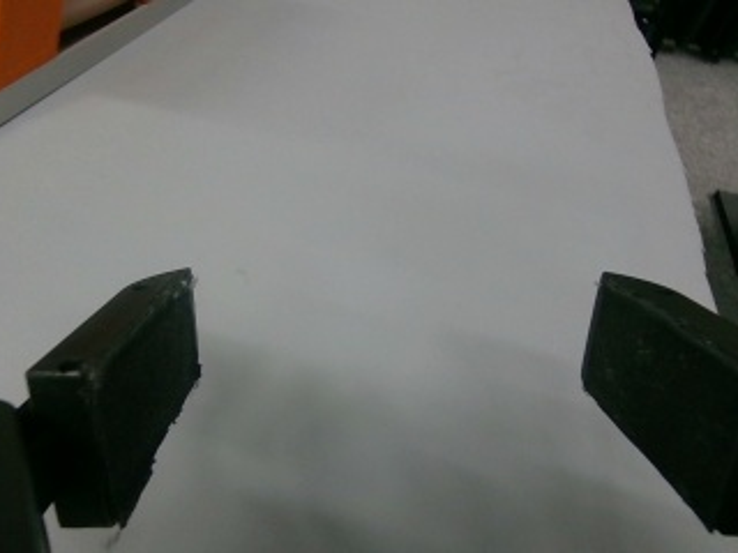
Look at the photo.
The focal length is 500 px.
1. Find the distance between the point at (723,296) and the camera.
~1.075 metres
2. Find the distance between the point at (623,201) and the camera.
~0.203 metres
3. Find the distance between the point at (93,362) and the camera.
~0.063 metres
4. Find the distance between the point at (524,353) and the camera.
~0.148 metres
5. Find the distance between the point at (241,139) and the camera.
~0.205 metres
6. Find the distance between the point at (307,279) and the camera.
~0.157 metres
